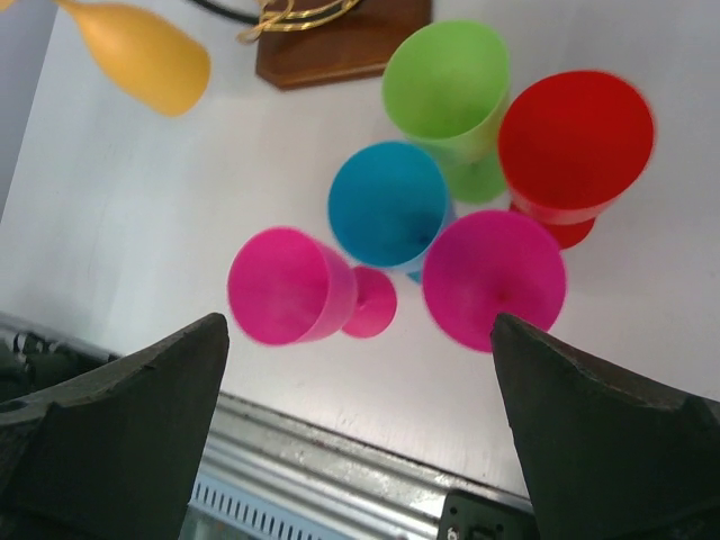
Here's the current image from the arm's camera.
**Which way, left or right, would I slide the gripper in a photo edit to move it away from the red cup near [576, 140]?**
left

**Numbering them 1 and 2 from the left in this photo, which gets number 1, the green cup near [446, 79] or the red cup near [576, 140]?**
the green cup

